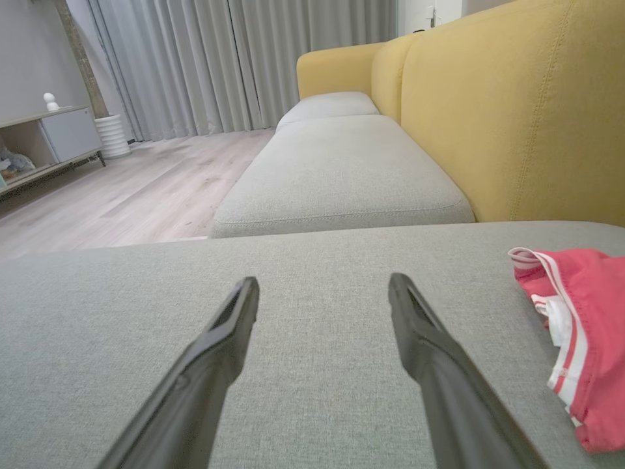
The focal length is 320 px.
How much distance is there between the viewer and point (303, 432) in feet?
0.677

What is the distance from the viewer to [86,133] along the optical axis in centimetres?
263.5

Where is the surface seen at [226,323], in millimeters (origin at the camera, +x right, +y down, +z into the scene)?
(-23, 24, 85)

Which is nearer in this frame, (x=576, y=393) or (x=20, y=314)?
(x=576, y=393)

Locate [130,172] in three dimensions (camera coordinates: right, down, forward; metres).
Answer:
(-1.417, -0.477, 2.555)

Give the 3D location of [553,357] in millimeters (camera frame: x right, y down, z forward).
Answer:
(189, 96, 236)

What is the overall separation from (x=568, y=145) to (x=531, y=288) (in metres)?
0.358

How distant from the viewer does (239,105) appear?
142.22 inches

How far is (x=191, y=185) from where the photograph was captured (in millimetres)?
2065

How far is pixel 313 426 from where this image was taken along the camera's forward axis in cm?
20.9

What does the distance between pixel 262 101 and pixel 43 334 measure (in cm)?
361.3

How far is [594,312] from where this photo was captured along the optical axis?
217 millimetres

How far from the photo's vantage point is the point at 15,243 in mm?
1563

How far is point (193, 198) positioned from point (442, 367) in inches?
75.28

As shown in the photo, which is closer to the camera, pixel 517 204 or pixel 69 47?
pixel 517 204

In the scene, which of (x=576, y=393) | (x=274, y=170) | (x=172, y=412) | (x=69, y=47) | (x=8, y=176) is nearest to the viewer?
(x=172, y=412)

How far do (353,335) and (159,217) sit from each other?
158.8 cm

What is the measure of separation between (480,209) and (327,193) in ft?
1.022

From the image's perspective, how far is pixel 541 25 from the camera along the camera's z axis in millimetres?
485

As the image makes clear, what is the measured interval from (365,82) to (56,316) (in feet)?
9.001

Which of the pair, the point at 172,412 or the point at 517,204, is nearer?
the point at 172,412

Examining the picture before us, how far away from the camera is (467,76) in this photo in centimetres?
72.1

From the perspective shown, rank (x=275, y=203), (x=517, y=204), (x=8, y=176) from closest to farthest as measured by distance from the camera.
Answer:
(x=517, y=204), (x=275, y=203), (x=8, y=176)
